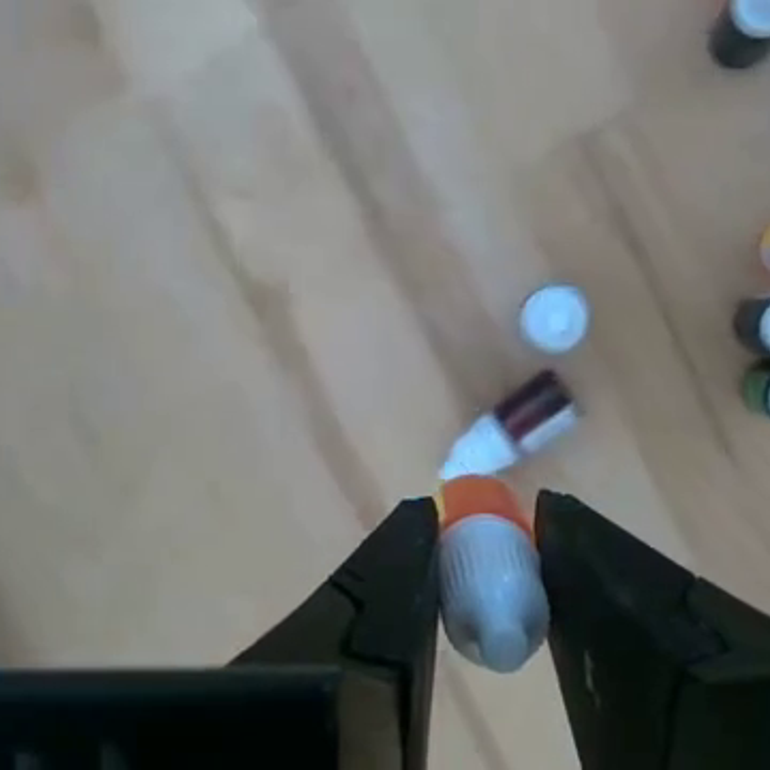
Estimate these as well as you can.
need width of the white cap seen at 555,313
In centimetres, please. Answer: 2
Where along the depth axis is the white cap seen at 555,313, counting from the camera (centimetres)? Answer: 18
